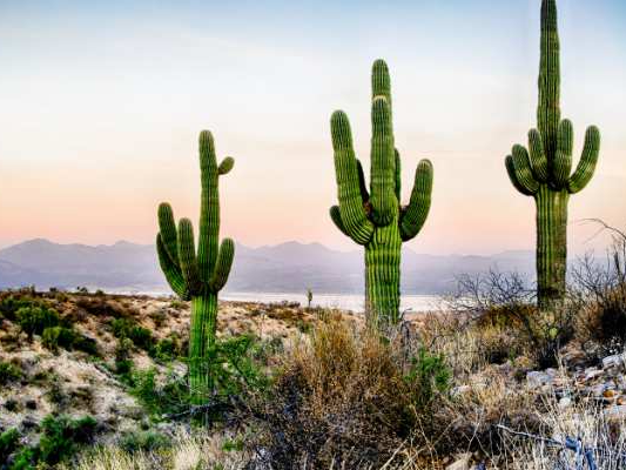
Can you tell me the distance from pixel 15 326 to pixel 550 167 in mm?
12457

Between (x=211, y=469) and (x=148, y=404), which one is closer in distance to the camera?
(x=211, y=469)

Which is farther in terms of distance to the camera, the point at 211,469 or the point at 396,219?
the point at 396,219

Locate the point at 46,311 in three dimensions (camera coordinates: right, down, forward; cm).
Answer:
(-654, 189, 1546)

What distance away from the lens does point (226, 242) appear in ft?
39.4

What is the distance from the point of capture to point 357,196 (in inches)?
442

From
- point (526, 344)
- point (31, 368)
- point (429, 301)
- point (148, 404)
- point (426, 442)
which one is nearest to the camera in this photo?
point (426, 442)

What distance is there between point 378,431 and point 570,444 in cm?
163

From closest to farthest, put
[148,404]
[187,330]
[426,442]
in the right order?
[426,442]
[148,404]
[187,330]

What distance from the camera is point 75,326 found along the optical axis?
16.1 m

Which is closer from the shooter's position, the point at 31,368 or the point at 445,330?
the point at 445,330

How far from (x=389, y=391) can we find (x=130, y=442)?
20.6 feet

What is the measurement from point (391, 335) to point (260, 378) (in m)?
2.36

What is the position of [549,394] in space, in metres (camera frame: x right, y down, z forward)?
(2.05, 1.38, 5.69)

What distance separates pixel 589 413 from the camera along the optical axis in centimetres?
470

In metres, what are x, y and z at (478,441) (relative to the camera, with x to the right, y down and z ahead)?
(1.19, 1.48, 4.68)

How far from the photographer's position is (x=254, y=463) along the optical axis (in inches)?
184

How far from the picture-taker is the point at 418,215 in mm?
11740

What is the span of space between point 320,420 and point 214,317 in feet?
24.6

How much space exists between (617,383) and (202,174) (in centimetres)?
816

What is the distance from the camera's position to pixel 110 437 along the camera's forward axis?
1145 cm

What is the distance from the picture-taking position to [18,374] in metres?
12.4

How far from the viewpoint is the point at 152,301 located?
2180 cm
